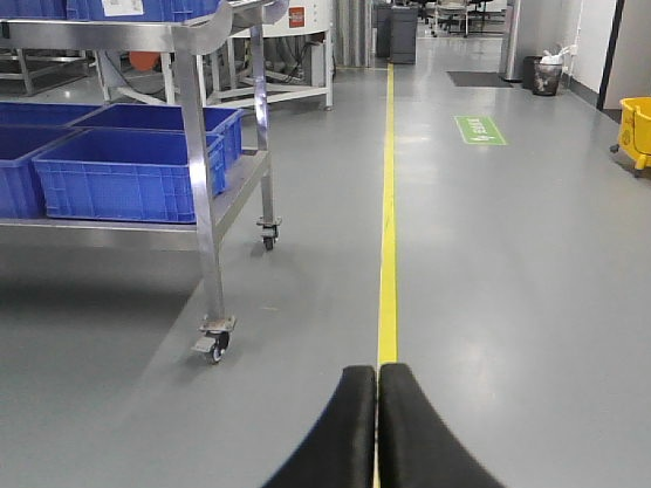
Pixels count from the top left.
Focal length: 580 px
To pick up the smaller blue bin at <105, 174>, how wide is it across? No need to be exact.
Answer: 0.4 m.
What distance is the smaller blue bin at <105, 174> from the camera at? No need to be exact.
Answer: 1.5 m.
